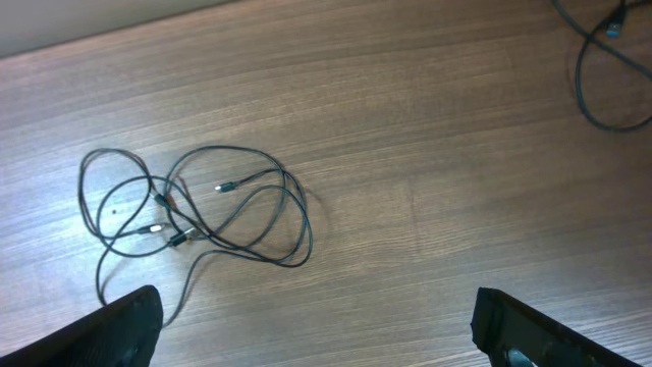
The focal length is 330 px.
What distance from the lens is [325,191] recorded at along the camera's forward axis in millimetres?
417

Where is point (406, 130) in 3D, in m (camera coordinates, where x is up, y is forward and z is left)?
(0.066, 0.421, -0.107)

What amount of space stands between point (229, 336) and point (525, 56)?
518 millimetres

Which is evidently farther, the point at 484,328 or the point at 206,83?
the point at 206,83

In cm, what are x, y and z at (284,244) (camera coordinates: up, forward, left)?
(-7.6, 41.2, 4.7)

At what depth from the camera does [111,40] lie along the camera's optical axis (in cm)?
44.1

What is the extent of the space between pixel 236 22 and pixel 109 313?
444 mm

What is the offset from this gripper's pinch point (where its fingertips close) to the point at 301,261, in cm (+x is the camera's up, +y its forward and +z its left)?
(-6.2, 31.5, 2.7)

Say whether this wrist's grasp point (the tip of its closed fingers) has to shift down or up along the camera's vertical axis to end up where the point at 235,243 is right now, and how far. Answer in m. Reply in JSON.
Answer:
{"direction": "down", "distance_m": 0.040}

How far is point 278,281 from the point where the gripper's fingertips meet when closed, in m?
0.330

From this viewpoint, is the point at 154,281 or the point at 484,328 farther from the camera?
the point at 154,281

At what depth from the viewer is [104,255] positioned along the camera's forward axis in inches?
16.36

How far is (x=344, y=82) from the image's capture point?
0.429 metres

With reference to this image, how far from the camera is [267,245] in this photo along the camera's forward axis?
1.352 ft

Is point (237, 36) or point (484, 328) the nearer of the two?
point (484, 328)

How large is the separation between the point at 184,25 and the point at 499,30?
16.46 inches

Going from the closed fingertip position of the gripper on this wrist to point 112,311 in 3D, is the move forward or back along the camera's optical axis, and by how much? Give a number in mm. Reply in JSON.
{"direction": "back", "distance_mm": 21}

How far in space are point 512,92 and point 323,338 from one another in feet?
1.289

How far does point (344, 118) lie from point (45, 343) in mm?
389

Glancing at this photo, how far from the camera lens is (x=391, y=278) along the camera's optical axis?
40.5 cm

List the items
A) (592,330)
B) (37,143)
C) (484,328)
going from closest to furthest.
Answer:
(484,328) → (592,330) → (37,143)

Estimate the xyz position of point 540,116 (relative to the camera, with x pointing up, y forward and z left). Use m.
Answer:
(0.085, 0.420, -0.279)

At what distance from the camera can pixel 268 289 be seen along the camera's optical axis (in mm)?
407

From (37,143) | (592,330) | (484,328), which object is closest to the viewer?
(484,328)

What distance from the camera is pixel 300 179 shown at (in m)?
0.419

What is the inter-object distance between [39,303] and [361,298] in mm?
404

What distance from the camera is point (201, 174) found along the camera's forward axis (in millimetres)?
422
